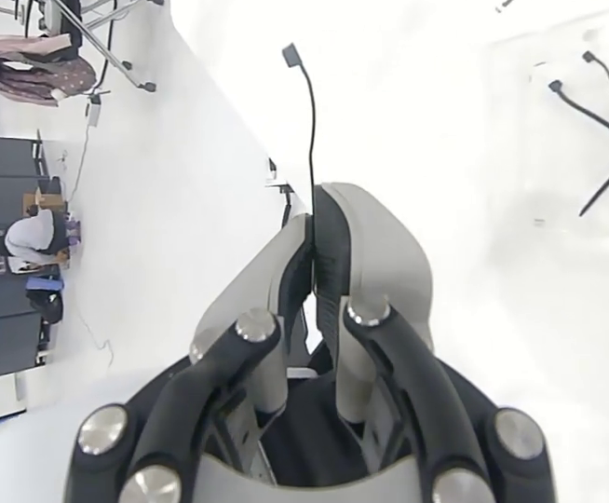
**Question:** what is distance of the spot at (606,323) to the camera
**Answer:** 20.4 cm

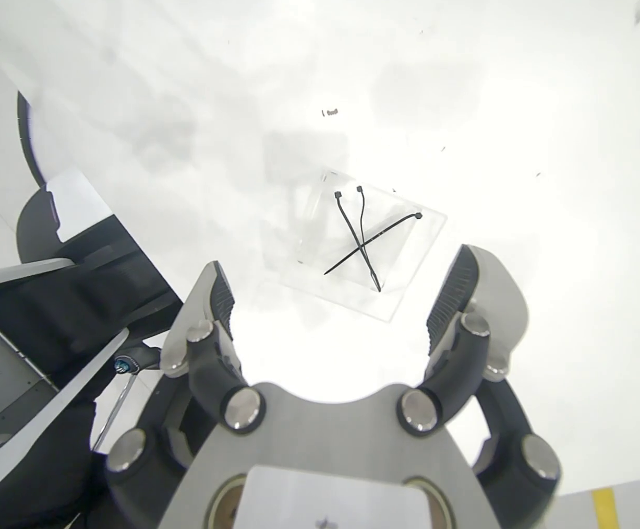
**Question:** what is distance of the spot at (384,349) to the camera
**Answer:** 24.6 cm

